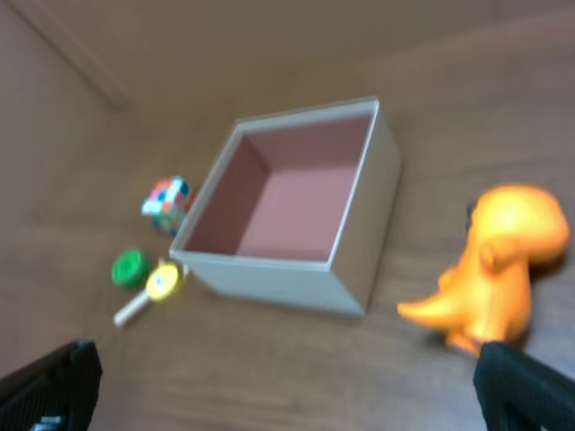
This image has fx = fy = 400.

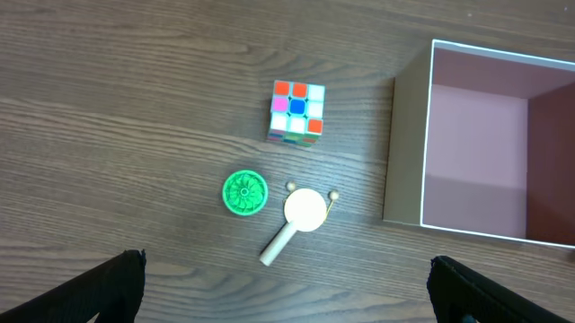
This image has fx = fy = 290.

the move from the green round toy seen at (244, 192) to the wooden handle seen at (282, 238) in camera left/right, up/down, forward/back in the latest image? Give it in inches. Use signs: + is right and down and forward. +1.7, +2.1, +0.2
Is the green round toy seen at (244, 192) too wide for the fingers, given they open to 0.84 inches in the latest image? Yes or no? yes
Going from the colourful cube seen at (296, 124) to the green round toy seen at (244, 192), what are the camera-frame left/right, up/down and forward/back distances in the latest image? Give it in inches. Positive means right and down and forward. -2.3, +2.9, +0.8
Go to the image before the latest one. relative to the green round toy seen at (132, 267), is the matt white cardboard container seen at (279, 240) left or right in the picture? right
